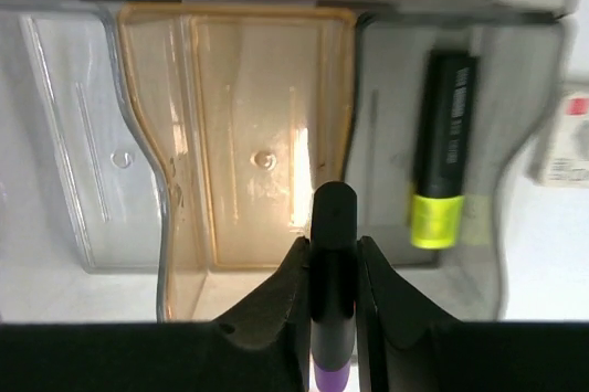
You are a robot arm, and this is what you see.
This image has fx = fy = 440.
[INFO] the yellow highlighter measured width (centimeters): 2.6
[INFO] the yellow highlighter length (centimeters): 10.7
